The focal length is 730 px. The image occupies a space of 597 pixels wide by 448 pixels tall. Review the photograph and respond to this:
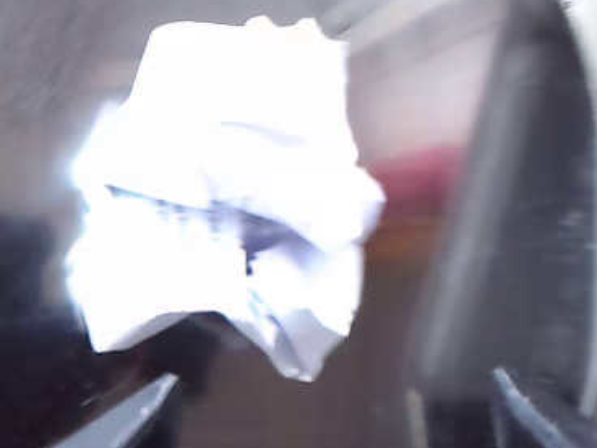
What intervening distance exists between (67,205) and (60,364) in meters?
0.04

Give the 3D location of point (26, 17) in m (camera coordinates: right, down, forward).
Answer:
(-0.063, -0.048, 0.173)

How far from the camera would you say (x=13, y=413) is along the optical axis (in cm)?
17.0

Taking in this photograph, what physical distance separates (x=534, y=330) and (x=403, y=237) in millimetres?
54

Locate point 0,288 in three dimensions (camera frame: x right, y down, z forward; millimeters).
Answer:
(-68, 15, 170)

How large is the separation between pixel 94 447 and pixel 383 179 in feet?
0.41

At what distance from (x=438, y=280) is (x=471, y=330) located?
19mm

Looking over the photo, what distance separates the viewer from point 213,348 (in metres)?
0.19

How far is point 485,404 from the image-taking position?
21.7 cm

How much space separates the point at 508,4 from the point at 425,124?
0.154 feet

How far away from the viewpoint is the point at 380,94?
206 mm

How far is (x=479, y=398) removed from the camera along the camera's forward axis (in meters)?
0.22

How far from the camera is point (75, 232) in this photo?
6.91 inches

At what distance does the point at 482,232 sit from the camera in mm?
217

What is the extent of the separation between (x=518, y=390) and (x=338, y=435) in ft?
0.30

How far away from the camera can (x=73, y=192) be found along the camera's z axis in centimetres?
17.6

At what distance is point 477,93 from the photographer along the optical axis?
21.7cm

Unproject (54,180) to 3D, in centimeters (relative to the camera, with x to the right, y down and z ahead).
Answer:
(-5.7, -1.0, 17.4)
